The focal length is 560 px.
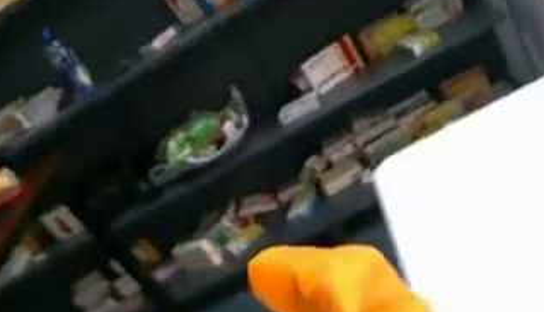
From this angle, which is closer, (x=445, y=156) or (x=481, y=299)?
(x=481, y=299)

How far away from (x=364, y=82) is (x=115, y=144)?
872 mm

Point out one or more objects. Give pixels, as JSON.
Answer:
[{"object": "orange cloth", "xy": [341, 295]}]

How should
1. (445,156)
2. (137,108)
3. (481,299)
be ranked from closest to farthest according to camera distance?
(481,299) → (445,156) → (137,108)

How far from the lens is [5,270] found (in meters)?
2.038

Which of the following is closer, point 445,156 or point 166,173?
point 445,156

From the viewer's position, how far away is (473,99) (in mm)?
1856

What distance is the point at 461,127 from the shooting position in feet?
1.955

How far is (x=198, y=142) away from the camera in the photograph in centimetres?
173.1

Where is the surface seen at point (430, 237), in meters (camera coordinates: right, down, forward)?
(0.142, 0.073, 0.488)

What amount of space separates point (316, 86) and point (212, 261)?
0.714m

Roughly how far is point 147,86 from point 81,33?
0.247 metres

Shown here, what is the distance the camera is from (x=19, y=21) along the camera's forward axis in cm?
178.8

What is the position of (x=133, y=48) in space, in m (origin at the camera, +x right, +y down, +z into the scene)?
(-0.428, -0.332, 1.838)

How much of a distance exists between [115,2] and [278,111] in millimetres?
589

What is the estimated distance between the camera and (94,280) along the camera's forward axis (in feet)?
7.297

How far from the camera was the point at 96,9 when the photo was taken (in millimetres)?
1776

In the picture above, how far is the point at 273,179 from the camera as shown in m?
2.068
